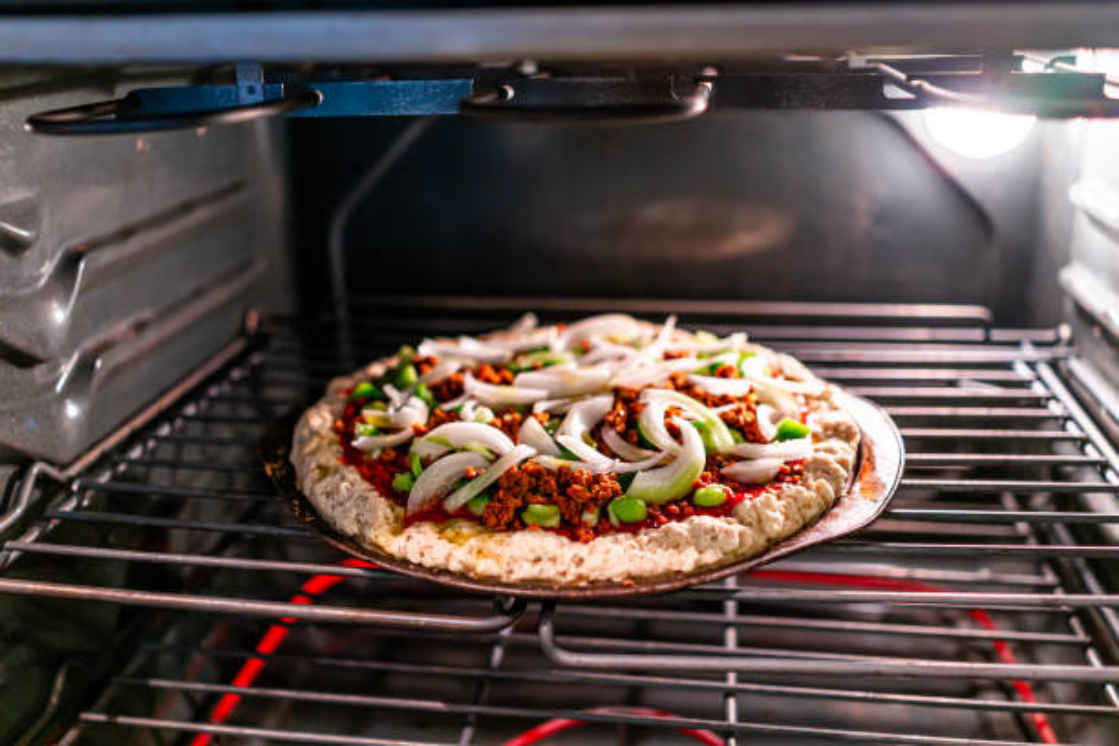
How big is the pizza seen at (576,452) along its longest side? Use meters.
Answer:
That's around 0.318 metres.
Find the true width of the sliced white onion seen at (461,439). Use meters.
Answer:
I'd estimate 0.013 metres.
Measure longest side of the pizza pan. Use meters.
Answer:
Estimated 0.328 metres.
